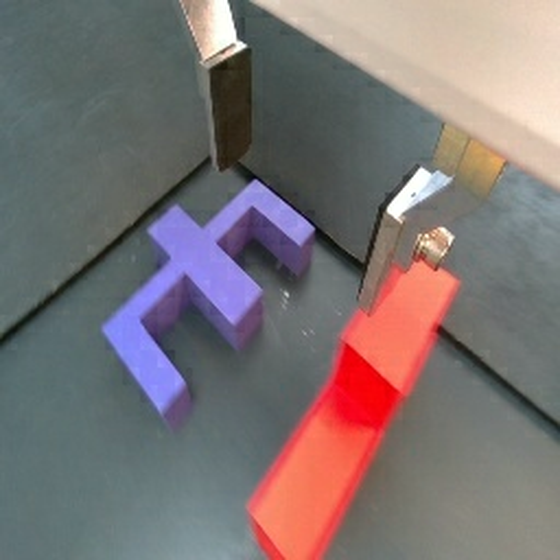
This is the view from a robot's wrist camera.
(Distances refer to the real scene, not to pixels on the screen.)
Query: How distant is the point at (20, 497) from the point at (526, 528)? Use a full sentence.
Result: The direct distance between the point at (526, 528) and the point at (20, 497) works out to 31.4 centimeters.
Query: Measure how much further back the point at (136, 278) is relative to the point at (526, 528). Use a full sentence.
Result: The additional distance from the camera to the point at (136, 278), beyond the point at (526, 528), is 8.1 centimeters.
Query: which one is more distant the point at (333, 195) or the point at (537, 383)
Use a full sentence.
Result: When the point at (333, 195) and the point at (537, 383) are compared by camera distance, the farther is the point at (333, 195).
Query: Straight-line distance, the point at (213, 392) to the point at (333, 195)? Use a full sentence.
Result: A string stretched from the point at (213, 392) to the point at (333, 195) would measure 16.1 centimeters.
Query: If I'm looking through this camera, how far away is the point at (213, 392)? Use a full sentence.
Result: The point at (213, 392) lies at roughly 24.6 centimeters from the camera.
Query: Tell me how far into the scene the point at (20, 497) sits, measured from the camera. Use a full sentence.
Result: The point at (20, 497) appears at a camera distance of 21.3 centimeters.
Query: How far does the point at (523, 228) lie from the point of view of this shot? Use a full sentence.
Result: In this image, the depth of the point at (523, 228) is roughly 23.8 centimeters.
